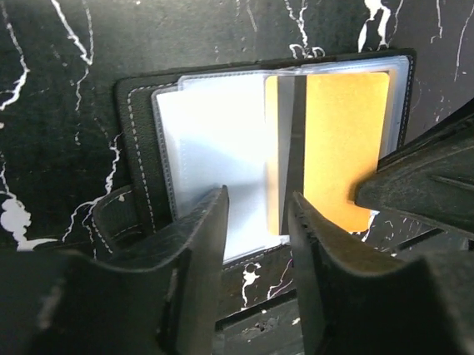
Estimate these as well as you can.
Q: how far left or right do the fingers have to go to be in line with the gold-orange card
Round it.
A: Right 4 centimetres
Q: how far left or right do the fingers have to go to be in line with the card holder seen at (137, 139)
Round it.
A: Left 5 centimetres
